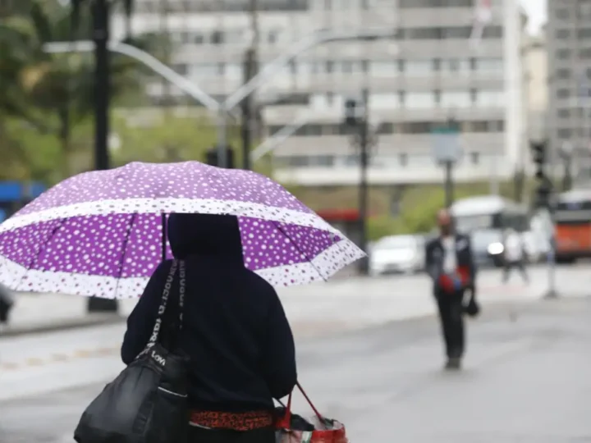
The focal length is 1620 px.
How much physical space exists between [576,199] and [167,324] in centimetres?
6651

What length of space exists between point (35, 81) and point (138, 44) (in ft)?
12.9

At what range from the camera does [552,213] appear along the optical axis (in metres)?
39.2

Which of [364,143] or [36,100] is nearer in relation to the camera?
[36,100]

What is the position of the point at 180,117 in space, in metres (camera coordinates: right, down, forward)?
(-5.34, -4.81, 75.06)

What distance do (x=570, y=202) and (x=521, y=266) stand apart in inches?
906

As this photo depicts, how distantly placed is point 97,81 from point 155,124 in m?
46.2

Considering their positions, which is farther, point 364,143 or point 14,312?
point 364,143

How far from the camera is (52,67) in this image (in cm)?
4794

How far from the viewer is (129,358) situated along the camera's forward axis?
5.20 m

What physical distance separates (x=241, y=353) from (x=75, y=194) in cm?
87

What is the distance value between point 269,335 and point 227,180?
0.68 meters

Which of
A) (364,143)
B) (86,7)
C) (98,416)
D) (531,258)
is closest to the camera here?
(98,416)

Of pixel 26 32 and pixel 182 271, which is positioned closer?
pixel 182 271

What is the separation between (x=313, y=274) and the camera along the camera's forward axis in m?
6.23

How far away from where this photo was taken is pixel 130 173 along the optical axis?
221 inches

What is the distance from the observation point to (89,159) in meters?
60.3

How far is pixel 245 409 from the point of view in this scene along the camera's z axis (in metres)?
5.09

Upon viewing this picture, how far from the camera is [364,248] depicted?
2613 inches

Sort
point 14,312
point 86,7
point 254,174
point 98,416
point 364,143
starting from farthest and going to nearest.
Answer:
point 364,143
point 86,7
point 14,312
point 254,174
point 98,416

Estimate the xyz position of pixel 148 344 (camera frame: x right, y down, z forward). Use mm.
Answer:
(-457, 381, 5035)

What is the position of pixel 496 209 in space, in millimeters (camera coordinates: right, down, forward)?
(9715, -576, 78500)

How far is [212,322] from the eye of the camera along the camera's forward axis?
200 inches
